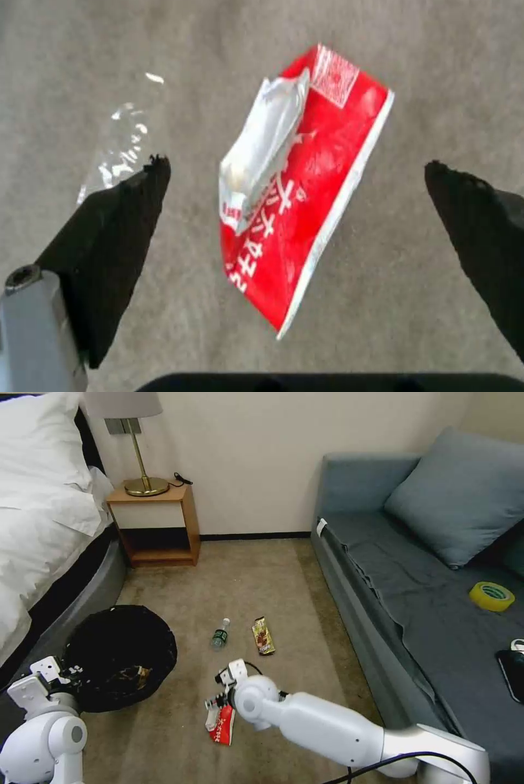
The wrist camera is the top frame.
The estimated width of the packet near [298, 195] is four inches.
